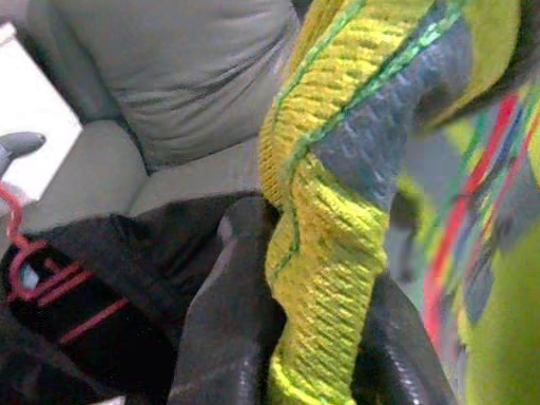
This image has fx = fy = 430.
The spot at 492,185 is at a depth of 14.7 centimeters.
The spot at 117,329 is at a depth of 37.6 centimeters.
The spot at 184,244 is at a depth of 38.0 centimeters.
The spot at 82,154 is at a depth of 89.7 centimeters.
The spot at 159,142 is at a depth of 95.3 centimeters.
The spot at 54,91 is at a depth of 93.9 centimeters.
The camera is separated from the spot at 38,336 by 35.2 centimeters.
